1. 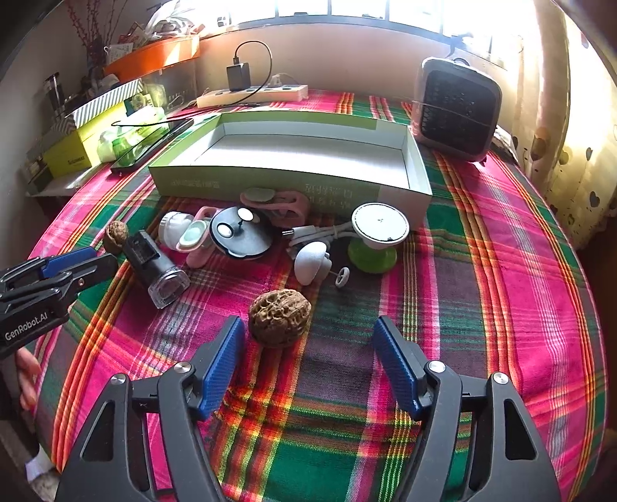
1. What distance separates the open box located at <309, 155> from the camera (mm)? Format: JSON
{"estimate_mm": 237}
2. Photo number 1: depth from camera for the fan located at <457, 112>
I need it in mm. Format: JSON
{"estimate_mm": 207}
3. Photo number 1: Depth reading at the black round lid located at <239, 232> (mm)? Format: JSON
{"estimate_mm": 144}
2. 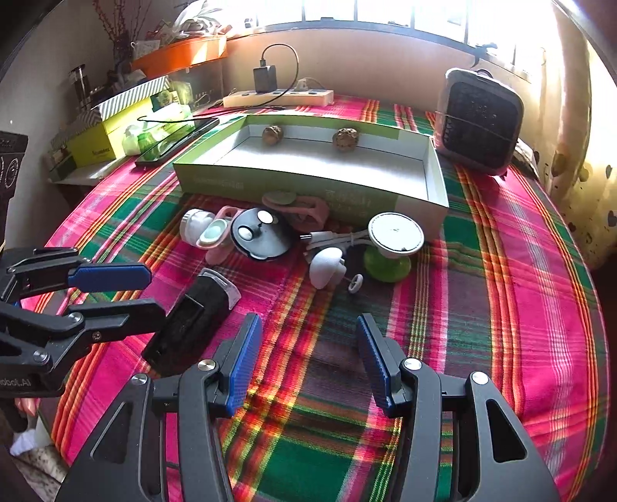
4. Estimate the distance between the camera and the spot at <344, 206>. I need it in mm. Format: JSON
{"estimate_mm": 168}
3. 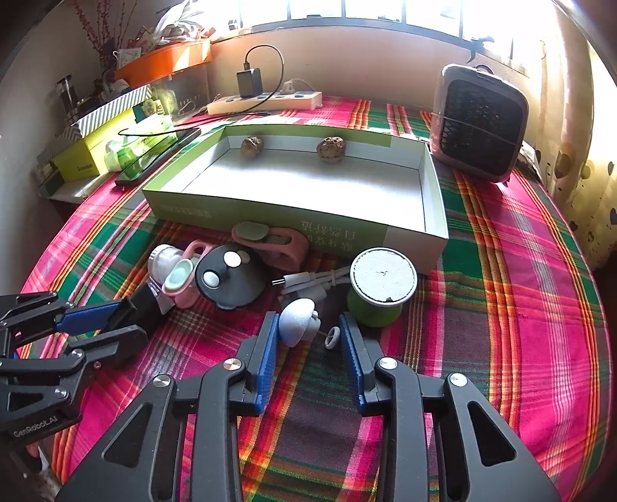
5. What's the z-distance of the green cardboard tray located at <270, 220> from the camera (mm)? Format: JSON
{"estimate_mm": 149}
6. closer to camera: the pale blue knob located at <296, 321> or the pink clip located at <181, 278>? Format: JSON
{"estimate": "pale blue knob"}
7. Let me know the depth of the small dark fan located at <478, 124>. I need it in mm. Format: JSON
{"estimate_mm": 177}
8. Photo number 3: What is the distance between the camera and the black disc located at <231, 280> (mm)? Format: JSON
{"estimate_mm": 131}
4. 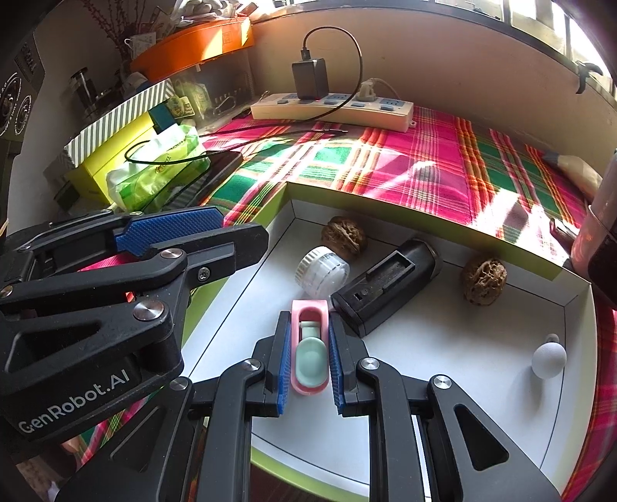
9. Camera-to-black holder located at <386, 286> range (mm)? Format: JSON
{"estimate_mm": 116}
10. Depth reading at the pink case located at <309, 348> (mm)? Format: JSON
{"estimate_mm": 99}
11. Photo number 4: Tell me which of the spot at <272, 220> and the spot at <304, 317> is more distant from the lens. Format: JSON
{"estimate": "spot at <272, 220>"}
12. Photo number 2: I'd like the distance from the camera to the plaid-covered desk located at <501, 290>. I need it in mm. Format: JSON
{"estimate_mm": 134}
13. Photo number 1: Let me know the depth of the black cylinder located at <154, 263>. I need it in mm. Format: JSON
{"estimate_mm": 125}
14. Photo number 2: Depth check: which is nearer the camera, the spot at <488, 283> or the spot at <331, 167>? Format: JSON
{"estimate": "spot at <488, 283>"}
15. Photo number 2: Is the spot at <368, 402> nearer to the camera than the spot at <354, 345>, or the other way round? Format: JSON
{"estimate": "spot at <368, 402>"}
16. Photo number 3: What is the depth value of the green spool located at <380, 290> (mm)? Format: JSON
{"estimate_mm": 106}
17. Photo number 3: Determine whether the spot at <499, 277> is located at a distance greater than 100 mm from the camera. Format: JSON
{"estimate": true}
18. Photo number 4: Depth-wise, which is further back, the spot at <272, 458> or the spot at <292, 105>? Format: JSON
{"estimate": "spot at <292, 105>"}
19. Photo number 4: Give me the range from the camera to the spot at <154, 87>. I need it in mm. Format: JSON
{"estimate_mm": 249}
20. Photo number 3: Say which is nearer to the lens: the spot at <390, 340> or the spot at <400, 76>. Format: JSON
{"estimate": "spot at <390, 340>"}
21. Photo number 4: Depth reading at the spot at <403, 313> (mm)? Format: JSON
{"estimate_mm": 125}
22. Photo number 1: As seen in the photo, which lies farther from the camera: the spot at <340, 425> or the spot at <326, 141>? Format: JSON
{"estimate": "spot at <326, 141>"}
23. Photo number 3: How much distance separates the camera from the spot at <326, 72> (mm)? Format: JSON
{"estimate_mm": 445}
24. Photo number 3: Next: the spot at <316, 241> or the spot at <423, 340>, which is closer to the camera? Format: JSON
{"estimate": "spot at <423, 340>"}
